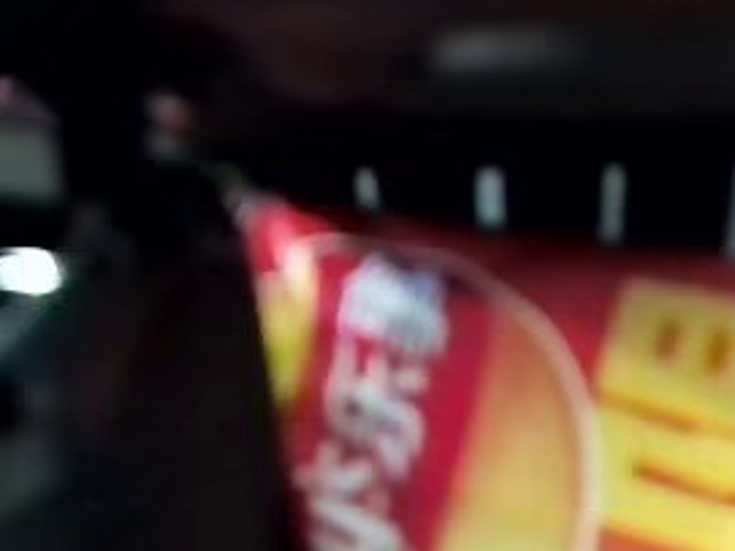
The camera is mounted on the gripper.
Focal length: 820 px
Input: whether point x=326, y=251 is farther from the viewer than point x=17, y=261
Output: yes
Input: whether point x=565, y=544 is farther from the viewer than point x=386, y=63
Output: yes
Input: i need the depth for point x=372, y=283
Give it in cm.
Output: 9.0 cm or so.
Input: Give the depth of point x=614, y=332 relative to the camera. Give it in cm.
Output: Depth: 8.2 cm.
